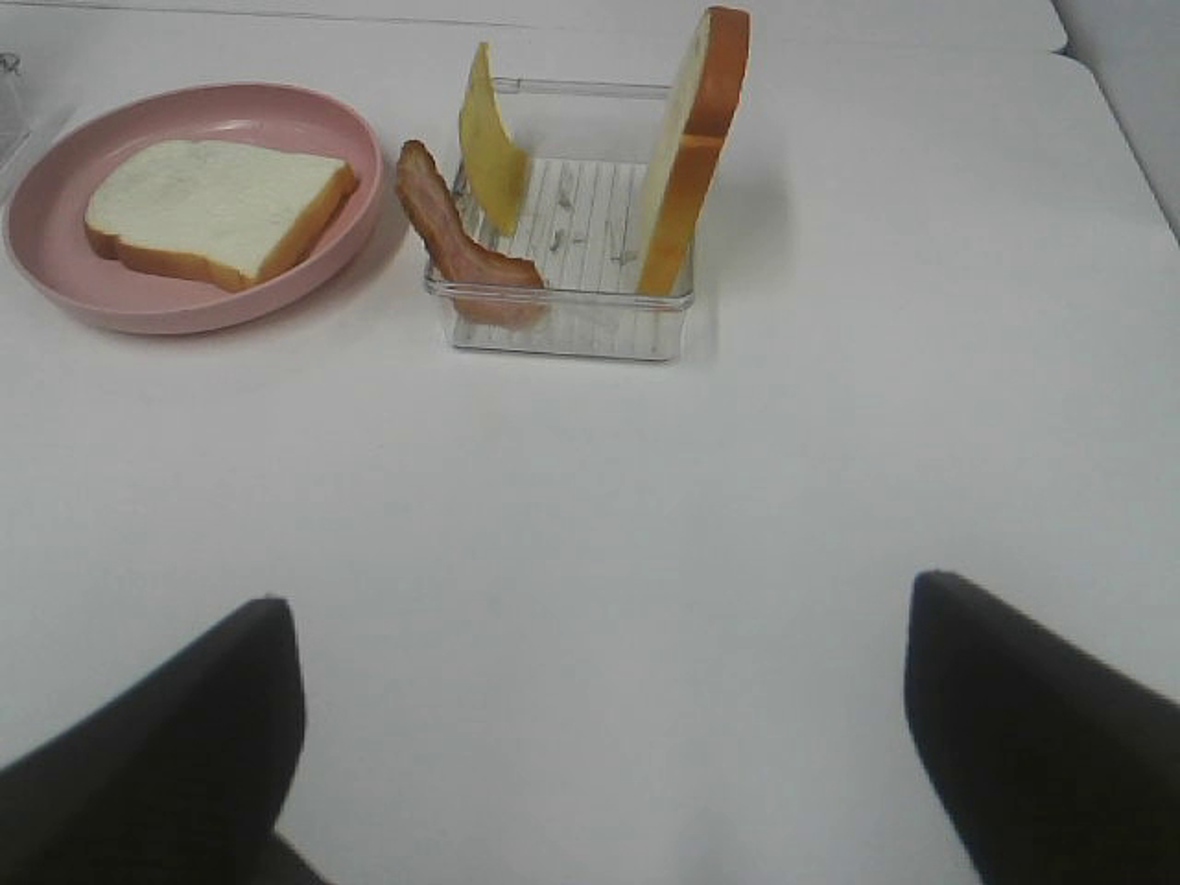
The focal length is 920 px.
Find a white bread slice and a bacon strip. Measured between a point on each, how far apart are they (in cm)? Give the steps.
White bread slice: at (227, 212), depth: about 51.7 cm
Bacon strip: at (461, 259), depth: about 45.9 cm
Offset across the image: about 14.2 cm
Depth offset = 51.7 - 45.9 = 5.8 cm
Total distance = sqrt(offset across the image^2 + depth offset^2) = sqrt(14.2^2 + 5.8^2) = 15.3 cm
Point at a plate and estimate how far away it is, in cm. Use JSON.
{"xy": [271, 115], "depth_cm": 59.4}
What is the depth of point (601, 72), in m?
0.656
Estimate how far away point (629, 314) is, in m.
0.455
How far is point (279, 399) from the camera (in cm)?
46.4
